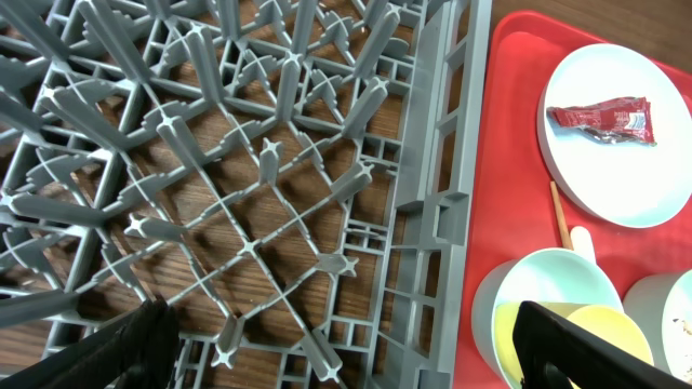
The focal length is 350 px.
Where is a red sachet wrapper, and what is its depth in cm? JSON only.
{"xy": [613, 120], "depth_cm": 33.8}
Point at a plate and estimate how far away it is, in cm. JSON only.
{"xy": [625, 179], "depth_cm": 34.8}
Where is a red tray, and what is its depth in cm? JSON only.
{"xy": [534, 41], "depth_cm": 35.3}
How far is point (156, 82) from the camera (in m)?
0.246
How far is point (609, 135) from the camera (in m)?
0.344
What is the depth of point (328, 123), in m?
0.269
